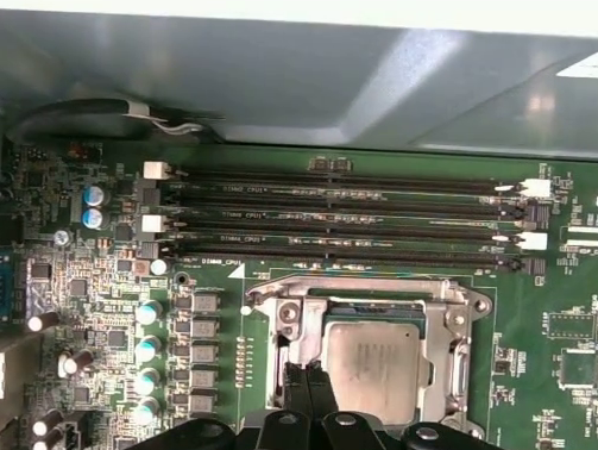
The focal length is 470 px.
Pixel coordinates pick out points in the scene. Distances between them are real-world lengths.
Query: I want to know how far the point at column 379, row 272 is from the point at column 2, row 218.
Result: roughly 153 mm
Query: Please identify which of the point at column 282, row 82 and the green board @ column 81, row 233 is nearest the camera.
Result: the point at column 282, row 82
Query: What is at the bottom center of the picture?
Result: It is a black robotic gripper with its fingers close together.
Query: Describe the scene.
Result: A green circuit board sits inside a grey metal case, with long dark slots running across it and a square metal-topped chip in a silver frame below them. Many small electronic parts crowd the left side. Black gripper fingers reach in from the bottom edge.
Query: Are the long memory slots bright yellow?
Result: No, they are black.
Query: Can you estimate how far the point at column 7, row 443 is from the green board @ column 81, row 233?
Result: roughly 91 mm
